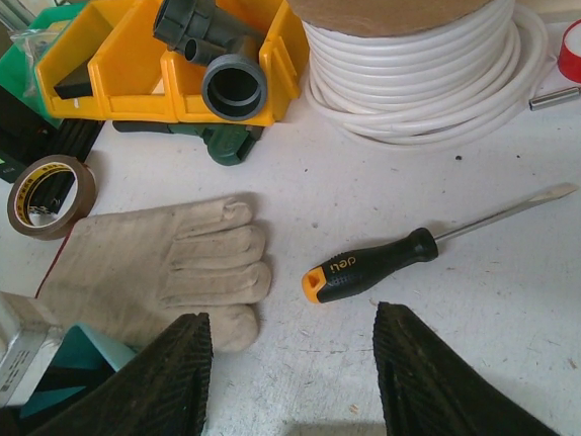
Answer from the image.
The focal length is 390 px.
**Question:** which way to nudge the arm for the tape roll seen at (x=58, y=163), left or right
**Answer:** Left

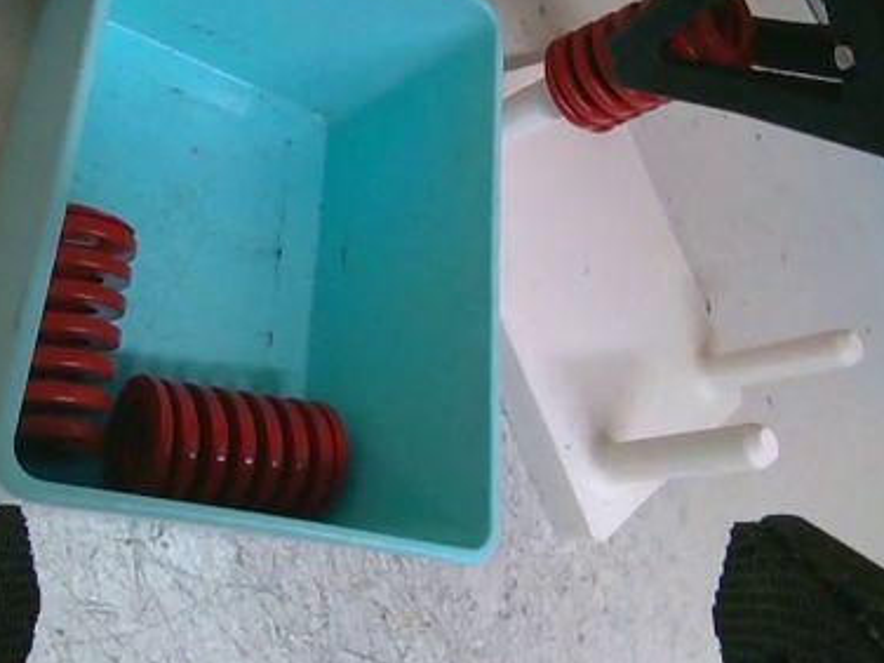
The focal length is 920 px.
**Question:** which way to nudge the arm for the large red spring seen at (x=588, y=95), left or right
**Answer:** Right

